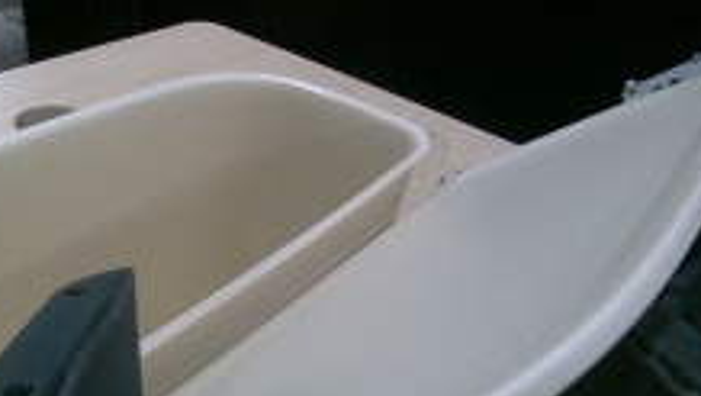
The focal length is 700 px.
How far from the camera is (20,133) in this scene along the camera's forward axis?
170mm

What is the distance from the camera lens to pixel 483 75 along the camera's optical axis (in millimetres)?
903

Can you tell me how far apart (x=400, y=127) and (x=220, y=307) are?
0.350 feet

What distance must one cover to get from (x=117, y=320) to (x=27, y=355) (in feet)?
0.049

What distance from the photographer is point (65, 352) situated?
7.3 cm

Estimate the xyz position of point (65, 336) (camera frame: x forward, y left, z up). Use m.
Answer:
(0.076, 0.033, -0.016)

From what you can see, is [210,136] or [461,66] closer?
[210,136]

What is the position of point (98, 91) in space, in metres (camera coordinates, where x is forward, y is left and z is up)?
(0.506, 0.186, 0.078)

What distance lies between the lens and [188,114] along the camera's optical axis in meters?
0.216

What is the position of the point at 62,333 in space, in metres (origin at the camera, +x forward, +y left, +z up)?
(0.077, 0.033, -0.016)

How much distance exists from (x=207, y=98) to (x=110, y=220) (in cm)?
4.9

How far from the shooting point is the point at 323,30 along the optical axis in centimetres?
101.5

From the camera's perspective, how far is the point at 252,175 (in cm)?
23.7

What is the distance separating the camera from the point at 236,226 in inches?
9.50

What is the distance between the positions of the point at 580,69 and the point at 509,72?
0.083 metres

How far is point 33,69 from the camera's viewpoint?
0.517m

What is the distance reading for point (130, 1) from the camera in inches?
48.25

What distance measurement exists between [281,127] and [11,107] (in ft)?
1.027

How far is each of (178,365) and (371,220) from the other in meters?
0.079
